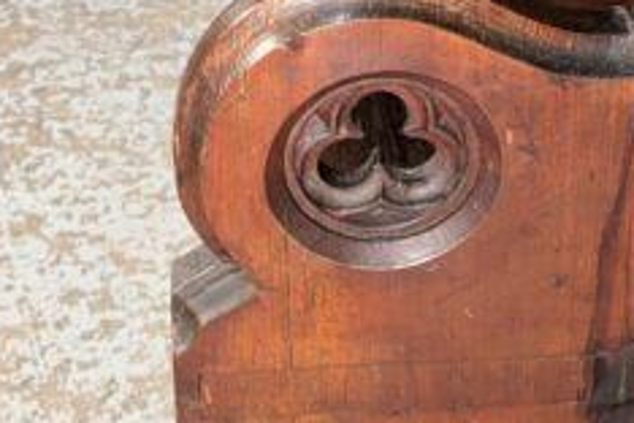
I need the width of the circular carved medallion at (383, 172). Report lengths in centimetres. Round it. around 12 centimeters
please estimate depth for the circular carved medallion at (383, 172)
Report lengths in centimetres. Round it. around 160 centimeters
